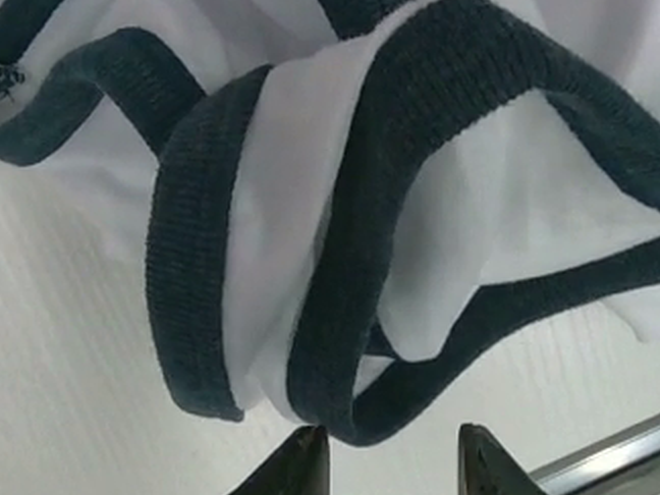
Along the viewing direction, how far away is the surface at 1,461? I'd estimate 22.4 centimetres.
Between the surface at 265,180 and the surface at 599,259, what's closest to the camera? The surface at 265,180 is nearer.
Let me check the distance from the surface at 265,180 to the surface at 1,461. Approximately 14.5 centimetres.
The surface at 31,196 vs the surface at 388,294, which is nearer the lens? That would be the surface at 388,294.
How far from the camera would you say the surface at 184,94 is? It's 15.0 centimetres away.
